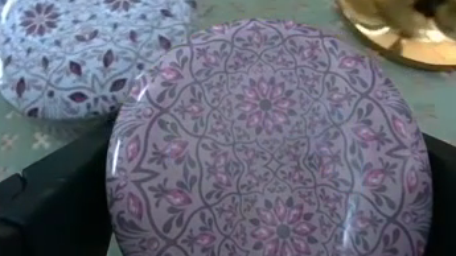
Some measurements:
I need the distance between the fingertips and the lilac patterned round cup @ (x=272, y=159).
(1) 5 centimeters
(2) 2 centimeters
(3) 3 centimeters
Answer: 3
